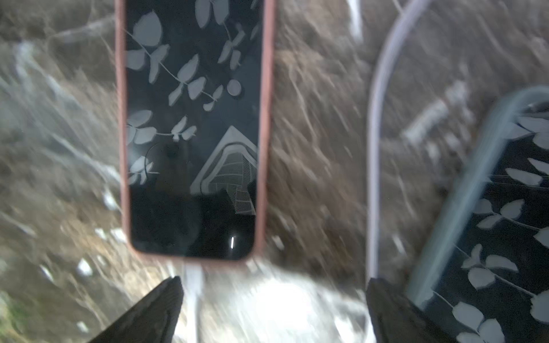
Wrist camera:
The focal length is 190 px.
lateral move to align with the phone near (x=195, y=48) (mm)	left by 41
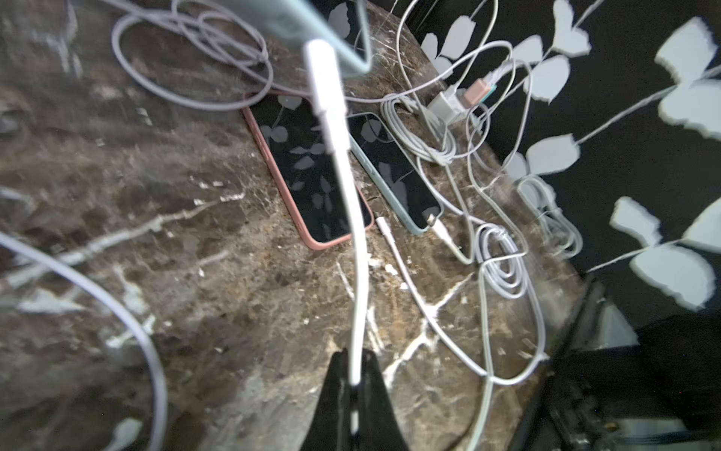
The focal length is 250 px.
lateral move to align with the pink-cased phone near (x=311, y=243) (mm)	left by 32
